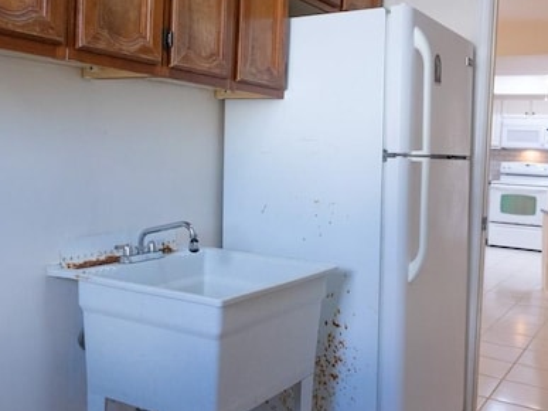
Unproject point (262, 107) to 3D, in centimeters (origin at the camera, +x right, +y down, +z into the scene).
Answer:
(-4, -38, 225)

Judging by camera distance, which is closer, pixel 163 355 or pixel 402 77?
pixel 163 355

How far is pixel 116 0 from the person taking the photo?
5.06 ft

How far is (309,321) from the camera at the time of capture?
190 cm

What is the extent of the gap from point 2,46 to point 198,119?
3.44ft

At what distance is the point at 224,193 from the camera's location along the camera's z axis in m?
2.40

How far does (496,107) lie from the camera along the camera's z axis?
8834 millimetres

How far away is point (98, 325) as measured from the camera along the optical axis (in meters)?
1.75

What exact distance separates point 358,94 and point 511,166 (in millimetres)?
6925

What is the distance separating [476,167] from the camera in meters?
2.61

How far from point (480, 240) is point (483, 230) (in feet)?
0.17

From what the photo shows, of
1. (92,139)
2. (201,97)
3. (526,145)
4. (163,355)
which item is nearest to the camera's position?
(163,355)

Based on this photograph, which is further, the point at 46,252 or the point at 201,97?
the point at 201,97

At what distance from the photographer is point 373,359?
2.06 metres

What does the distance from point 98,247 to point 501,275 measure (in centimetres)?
501

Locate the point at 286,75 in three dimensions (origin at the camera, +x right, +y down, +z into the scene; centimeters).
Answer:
(5, -48, 216)

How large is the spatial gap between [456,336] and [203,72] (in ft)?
5.22

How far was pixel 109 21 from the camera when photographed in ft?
5.01

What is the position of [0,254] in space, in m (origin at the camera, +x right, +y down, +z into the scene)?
(-0.74, 0.13, 1.69)

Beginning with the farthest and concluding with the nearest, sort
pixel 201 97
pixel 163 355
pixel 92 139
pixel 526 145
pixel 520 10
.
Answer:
1. pixel 526 145
2. pixel 520 10
3. pixel 201 97
4. pixel 92 139
5. pixel 163 355

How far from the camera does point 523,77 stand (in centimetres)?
708

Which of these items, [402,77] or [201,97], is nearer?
[402,77]

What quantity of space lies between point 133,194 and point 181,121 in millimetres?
359
